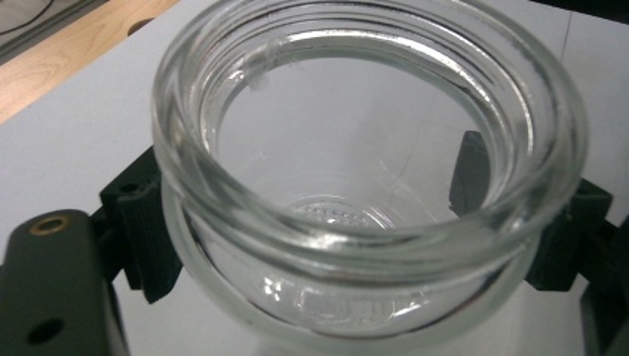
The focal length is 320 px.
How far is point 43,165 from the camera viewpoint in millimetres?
239

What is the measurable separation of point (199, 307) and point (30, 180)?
16.3cm

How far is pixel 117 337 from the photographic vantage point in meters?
0.053

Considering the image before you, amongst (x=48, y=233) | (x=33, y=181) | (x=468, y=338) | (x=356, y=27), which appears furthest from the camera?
(x=33, y=181)

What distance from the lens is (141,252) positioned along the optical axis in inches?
2.99

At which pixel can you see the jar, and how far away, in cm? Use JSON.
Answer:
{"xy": [367, 178], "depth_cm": 21.9}

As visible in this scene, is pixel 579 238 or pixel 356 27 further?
pixel 356 27

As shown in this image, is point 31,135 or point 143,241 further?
point 31,135

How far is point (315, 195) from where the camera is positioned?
0.205m

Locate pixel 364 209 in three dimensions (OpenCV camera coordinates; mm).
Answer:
(31, 20, 203)

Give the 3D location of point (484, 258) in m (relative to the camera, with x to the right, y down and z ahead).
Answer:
(0.038, 0.018, 0.071)

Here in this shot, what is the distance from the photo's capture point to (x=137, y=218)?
2.88 inches

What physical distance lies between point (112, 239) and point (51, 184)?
0.212 m

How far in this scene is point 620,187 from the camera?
24.6 centimetres

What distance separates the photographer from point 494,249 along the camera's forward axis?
0.234 ft

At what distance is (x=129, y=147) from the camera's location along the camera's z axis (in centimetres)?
25.0

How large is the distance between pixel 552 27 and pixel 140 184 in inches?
17.92

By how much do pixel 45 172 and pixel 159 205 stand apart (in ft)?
0.740
